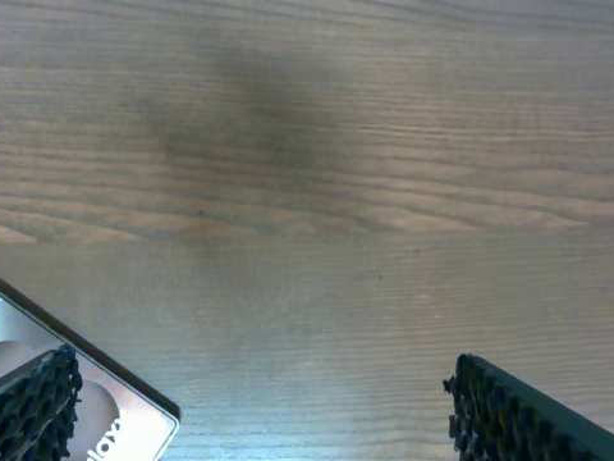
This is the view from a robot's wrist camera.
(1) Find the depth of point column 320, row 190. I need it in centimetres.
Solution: 33.5 cm.
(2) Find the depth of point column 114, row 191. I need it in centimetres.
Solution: 30.3 cm.
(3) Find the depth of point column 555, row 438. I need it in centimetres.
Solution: 6.5 cm.
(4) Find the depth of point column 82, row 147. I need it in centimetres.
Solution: 30.5 cm.
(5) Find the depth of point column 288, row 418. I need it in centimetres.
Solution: 29.2 cm.
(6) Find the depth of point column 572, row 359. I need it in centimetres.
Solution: 34.5 cm.
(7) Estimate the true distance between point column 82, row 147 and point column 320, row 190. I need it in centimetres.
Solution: 18.7 cm.
